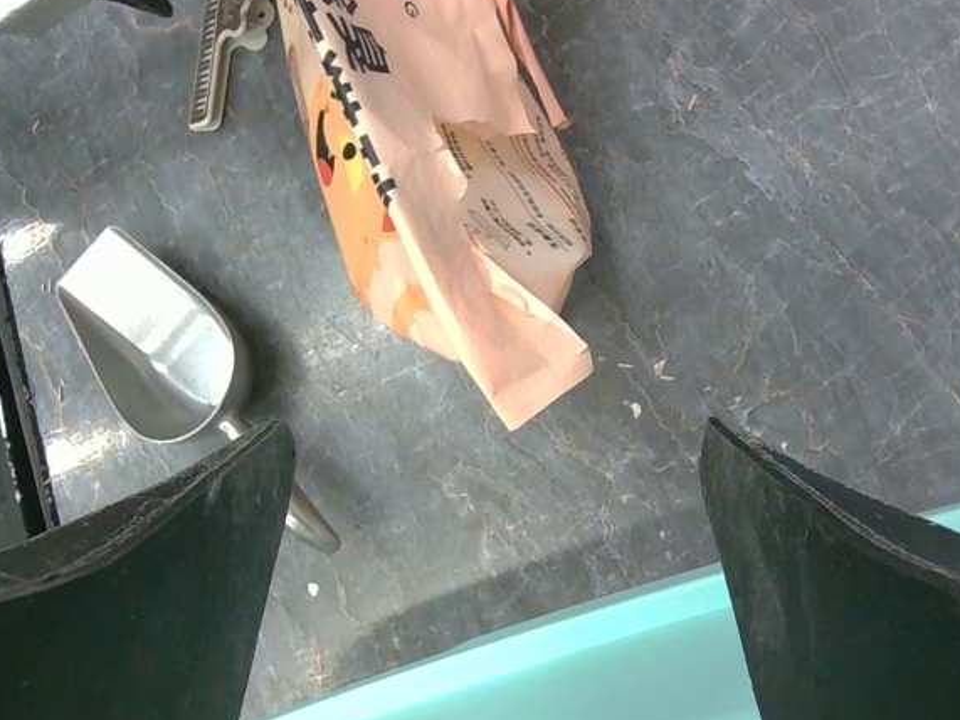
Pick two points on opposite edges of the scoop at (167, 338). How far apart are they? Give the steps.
Physical size: about 7.5 cm
Edge pixels: (109, 397), (205, 301)
Apparent size = sqrt((205 - 109)^2 + (397 - 301)^2) = 136 px
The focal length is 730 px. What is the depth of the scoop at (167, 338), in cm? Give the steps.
Depth = focal length * physical size / apparent size = 730 * 7.5 / 136 = 40.3 cm
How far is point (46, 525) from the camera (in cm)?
44.3
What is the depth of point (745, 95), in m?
0.384
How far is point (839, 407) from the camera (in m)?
0.358
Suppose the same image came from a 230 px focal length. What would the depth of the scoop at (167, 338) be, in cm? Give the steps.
Depth = focal length * physical size / apparent size = 230 * 7.5 / 136 = 12.7 cm
